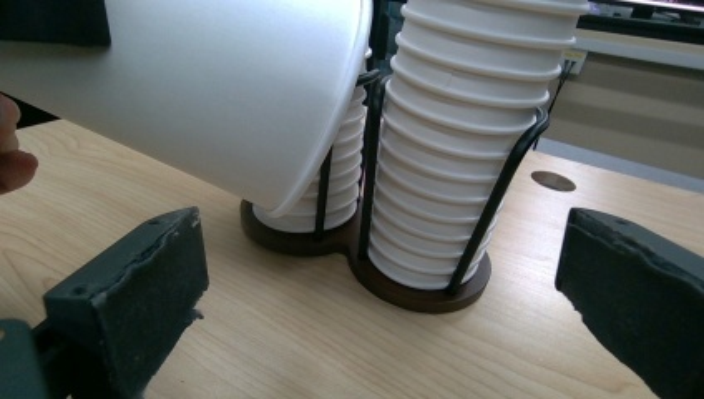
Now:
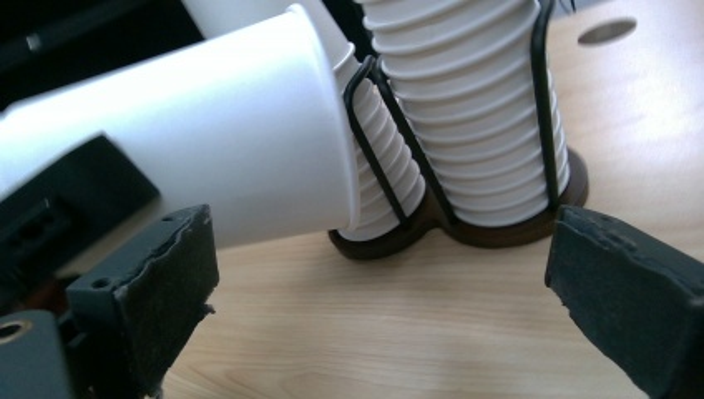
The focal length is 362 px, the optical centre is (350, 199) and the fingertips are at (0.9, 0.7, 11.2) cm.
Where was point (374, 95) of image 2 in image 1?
[361, 106]
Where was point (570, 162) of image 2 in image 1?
[481, 262]
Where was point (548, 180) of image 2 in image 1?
[459, 266]
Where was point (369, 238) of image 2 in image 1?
[277, 228]
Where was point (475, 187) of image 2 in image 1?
[398, 236]
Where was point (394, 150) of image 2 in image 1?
[349, 163]
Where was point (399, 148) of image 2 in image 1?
[353, 165]
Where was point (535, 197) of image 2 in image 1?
[440, 274]
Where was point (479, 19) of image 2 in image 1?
[491, 97]
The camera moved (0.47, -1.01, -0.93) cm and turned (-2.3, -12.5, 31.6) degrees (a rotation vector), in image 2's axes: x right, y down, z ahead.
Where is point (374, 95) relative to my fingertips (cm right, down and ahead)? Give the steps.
Same point in image 1: (361, 106)
Lens distortion: small
With the camera's turn undone = (361, 106) rotated by (2.3, 12.5, -31.6) degrees = (382, 76)
Shift in y = 76 - 95 = -19 px
Pixels from centre = 76 - 199 = -123 px
Depth = (focal length * move down - pixels from centre * move ahead) / shift = (362 * (-1.01) - (-123) * (-0.93)) / (-19) = (-365.62 - 114.39) / (-19) = -480.01 / (-19) = 25.3 cm
Right of the camera = (x - centre x) * depth / focal length = (374 - 350) * 25.3 / 362 = 1.7 cm
Down from the camera = (y - centre y) * depth / focal length = (95 - 199) * 25.3 / 362 = -7.3 cm
Offset = (right, down, depth) - fingertips = (1.7, -7.3, 25.3) - (0.9, 0.7, 11.2) = (0.8, -8.0, 14.1) cm
Between the fingers? no
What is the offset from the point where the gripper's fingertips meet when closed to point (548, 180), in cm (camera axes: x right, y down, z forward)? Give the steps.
Same point in image 1: (459, 266)
Lens distortion: small, but the point shifts too little to triangulate reliably
Estimated depth: about 21.3 cm
Right of the camera = (x - centre x) * depth / focal length = (548 - 350) * 21.3 / 362 = 11.7 cm
Down from the camera = (y - centre y) * depth / focal length = (180 - 199) * 21.3 / 362 = -1.1 cm
Offset = (right, down, depth) - fingertips = (11.7, -1.1, 21.3) - (0.9, 0.7, 11.2) = (10.8, -1.8, 10.1) cm
Between the fingers? no
